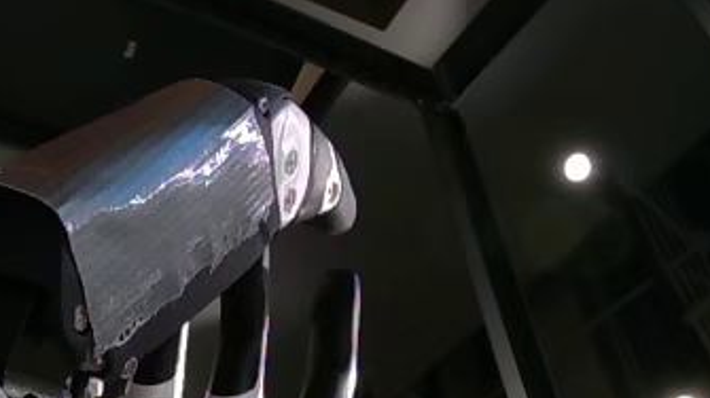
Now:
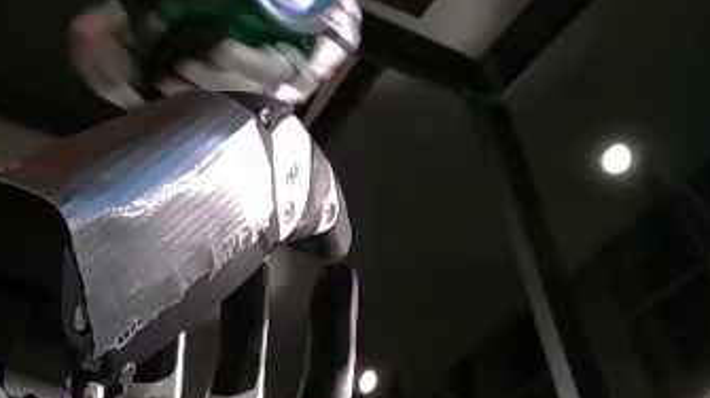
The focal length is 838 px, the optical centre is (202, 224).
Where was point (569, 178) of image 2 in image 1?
[533, 186]
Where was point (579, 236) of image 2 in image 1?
[543, 244]
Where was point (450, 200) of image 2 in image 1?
[416, 209]
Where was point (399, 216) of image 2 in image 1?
[366, 227]
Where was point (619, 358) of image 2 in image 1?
[583, 364]
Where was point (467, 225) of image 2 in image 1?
[433, 234]
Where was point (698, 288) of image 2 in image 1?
[657, 294]
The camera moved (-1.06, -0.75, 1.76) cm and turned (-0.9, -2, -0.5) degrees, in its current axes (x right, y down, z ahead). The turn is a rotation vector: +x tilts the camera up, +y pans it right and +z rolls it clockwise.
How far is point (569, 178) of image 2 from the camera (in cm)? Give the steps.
Match in image 1: (533, 186)
Lens distortion: small
Corrected for the turn = (533, 186) rotated by (0.9, 2, 0.5) degrees = (568, 175)
Disparity in y = 175 - 178 = -3 px, too small to triangulate
Estimated depth ≈ 387.9 cm
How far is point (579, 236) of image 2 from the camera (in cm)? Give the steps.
Match in image 1: (543, 244)
Lens distortion: small
Corrected for the turn = (543, 244) rotated by (0.9, 2, 0.5) degrees = (577, 234)
Disparity in x = 577 - 579 = -2 px, too small to triangulate
Estimated depth ≈ 414.8 cm
